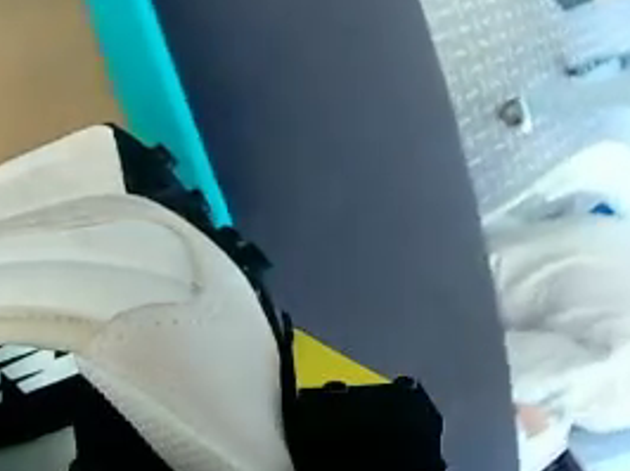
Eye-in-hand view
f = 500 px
Question: i need the depth for pixel 538,150
Use a full sentence.
Answer: Measured from the camera, pixel 538,150 is 178.5 cm away.

Question: i need the depth for pixel 46,93
Use a full sentence.
Answer: Measured from the camera, pixel 46,93 is 30.9 cm away.

Question: i need the depth for pixel 512,254
Use a full sentence.
Answer: Measured from the camera, pixel 512,254 is 82.6 cm away.

Question: i need the depth for pixel 214,460
Use a full sentence.
Answer: Measured from the camera, pixel 214,460 is 6.9 cm away.

Question: i need the depth for pixel 560,455
Use a full sentence.
Answer: Measured from the camera, pixel 560,455 is 110.1 cm away.

Question: i need the depth for pixel 609,197
Use a full sentence.
Answer: Measured from the camera, pixel 609,197 is 75.9 cm away.

Question: Estimate the distance from the camera to pixel 245,67. Use a full sentence.
Answer: From the viewpoint of this photo, pixel 245,67 is 39.0 cm away.

